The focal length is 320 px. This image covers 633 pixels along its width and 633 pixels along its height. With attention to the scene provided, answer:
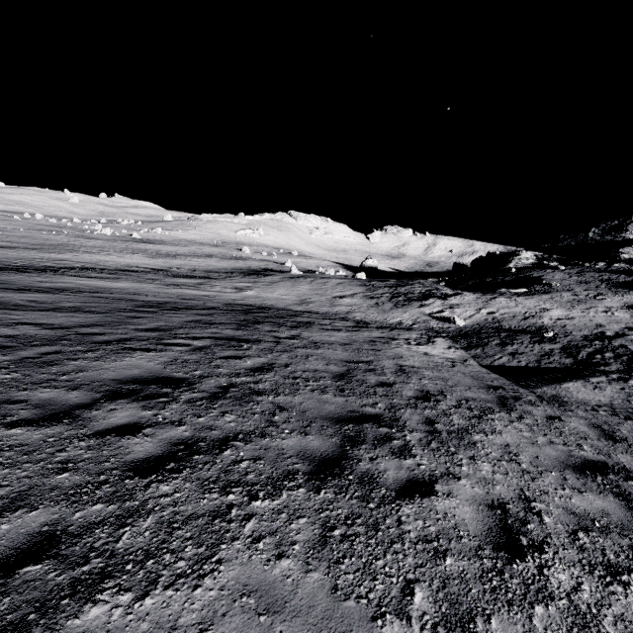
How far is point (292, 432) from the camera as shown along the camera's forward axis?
5078 millimetres

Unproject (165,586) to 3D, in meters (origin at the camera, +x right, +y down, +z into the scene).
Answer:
(-1.17, 2.09, 2.46)

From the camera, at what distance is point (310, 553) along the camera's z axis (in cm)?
292

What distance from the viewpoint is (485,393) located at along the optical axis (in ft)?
29.0

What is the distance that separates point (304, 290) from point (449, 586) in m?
25.8

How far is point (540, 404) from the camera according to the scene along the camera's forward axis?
8.76 metres

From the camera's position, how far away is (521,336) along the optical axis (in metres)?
17.6

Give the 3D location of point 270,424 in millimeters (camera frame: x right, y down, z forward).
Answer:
(-762, 1794, 5242)

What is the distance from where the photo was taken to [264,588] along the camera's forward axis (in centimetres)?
254

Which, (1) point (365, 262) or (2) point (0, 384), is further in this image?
(1) point (365, 262)

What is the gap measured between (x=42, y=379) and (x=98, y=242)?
5295cm

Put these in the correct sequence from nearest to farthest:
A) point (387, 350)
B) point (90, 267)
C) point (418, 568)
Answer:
point (418, 568) → point (387, 350) → point (90, 267)

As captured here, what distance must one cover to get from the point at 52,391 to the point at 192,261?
41990 mm

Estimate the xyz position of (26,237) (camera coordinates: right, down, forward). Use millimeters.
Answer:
(-39095, -10590, 42625)

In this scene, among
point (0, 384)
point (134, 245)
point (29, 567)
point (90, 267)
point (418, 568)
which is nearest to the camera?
point (29, 567)

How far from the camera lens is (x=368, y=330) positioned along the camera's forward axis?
1634 cm

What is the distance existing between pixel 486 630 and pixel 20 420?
585cm

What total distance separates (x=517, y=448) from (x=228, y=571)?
533cm

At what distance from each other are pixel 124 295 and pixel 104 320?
7.10 metres

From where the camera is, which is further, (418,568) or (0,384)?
(0,384)

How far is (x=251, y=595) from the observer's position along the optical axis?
97.5 inches

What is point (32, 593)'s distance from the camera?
228 cm

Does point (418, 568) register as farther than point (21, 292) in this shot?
No
